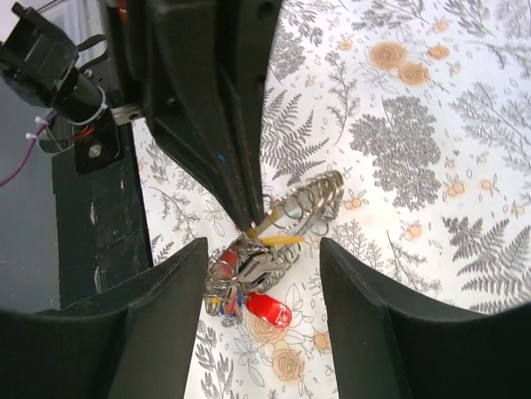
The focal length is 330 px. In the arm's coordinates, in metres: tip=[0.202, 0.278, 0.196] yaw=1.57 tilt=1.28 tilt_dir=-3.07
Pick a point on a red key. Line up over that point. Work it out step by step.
Red key: at (271, 311)
Going straight down, the gripper lands at: (311, 294)
Offset right in the image ~ -0.036 m
Offset up in the image ~ -0.015 m
Image right, in the arm's axes = (cos(yaw), sin(yaw)) = (cos(1.57), sin(1.57)) = (0.001, 1.000)
Image up, in the arm's axes = (-sin(yaw), cos(yaw)) = (-1.000, 0.001)
Move = offset right * image right + offset up * image up = -0.036 * (0.001, 1.000) + (-0.015) * (-1.000, 0.001) = (0.015, -0.036) m
Target = tip + move = (0.202, 0.278) + (0.015, -0.036) = (0.217, 0.242) m
Distance to move = sqrt(0.015**2 + (-0.036)**2) = 0.039 m
Lined up before moving (within 0.02 m)? 0.039 >= 0.02, so no
